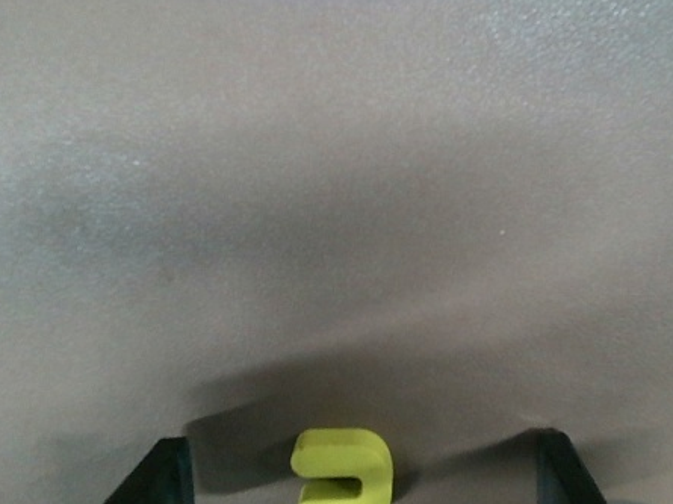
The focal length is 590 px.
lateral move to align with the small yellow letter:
Left by 5 millimetres.
